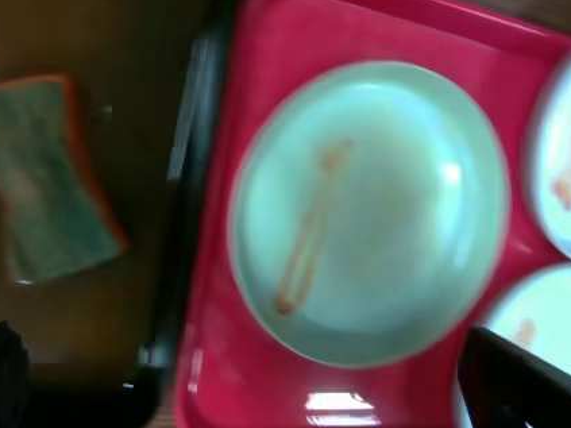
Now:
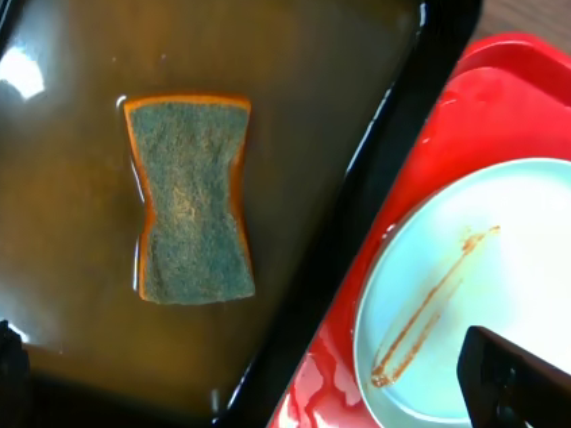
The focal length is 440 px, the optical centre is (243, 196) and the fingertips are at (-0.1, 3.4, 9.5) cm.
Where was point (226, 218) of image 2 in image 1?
[73, 187]
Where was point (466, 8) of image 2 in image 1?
out of view
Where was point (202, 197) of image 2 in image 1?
[43, 173]
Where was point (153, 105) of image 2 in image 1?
out of view
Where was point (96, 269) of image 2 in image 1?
out of view
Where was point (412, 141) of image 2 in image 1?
[224, 77]
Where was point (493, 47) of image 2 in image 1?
out of view
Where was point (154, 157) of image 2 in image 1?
out of view
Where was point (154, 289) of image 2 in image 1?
[22, 269]
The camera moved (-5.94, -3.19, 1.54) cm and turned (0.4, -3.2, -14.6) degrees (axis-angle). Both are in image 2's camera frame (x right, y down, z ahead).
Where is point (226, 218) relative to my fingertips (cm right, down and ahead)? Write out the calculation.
In image 1: (73, 187)
Lens distortion: small
Corrected for the turn = (73, 187) rotated by (-0.4, 3.2, 14.6) degrees = (108, 152)
Parallax in x = 108 − 226 = -118 px
Pixels from centre = 108 − 243 = -135 px
Depth = (focal length × move right − pixels from centre × move ahead) ÷ parallax = (440 × (-5.94) − (-135) × 1.54) ÷ (-118) = (-2613.6 − (-207.9)) ÷ (-118) = -2405.7 ÷ (-118) = 20.4 cm
Right of the camera = (x − centre x) × depth ÷ focal length = (226 − 243) × 20.4 ÷ 440 = -0.8 cm
Down from the camera = (y − centre y) × depth ÷ focal length = (218 − 196) × 20.4 ÷ 440 = 1.0 cm
From the fingertips = (right, down, depth) − fingertips = (-0.8, 1.0, 20.4) − (-0.1, 3.4, 9.5) = (-0.7, -2.4, 10.9) cm
Between the fingers? no
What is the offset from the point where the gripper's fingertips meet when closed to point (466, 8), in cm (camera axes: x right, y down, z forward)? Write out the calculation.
In image 1: out of view, so can't triangulate
Estimated depth ≈ 18.9 cm
Right of the camera ≈ 9.7 cm
Down from the camera ≈ -8.2 cm
From the fingertips = (right, down, depth) − fingertips = (9.7, -8.2, 18.9) − (-0.1, 3.4, 9.5) = (9.8, -11.6, 9.4) cm
Between the fingers? no
